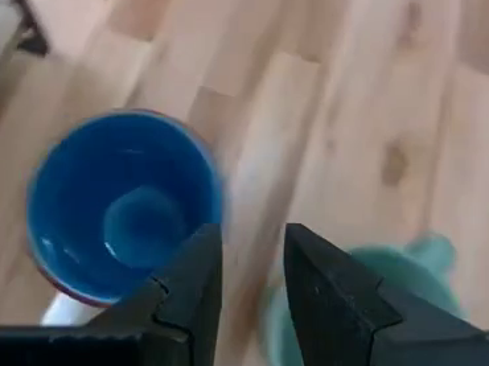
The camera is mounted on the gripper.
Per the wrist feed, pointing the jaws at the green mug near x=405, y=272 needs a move down.
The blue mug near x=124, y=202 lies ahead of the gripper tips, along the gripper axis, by six inches.
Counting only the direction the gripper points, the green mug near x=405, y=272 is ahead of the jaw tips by three inches.
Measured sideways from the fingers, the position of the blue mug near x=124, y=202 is three inches left.
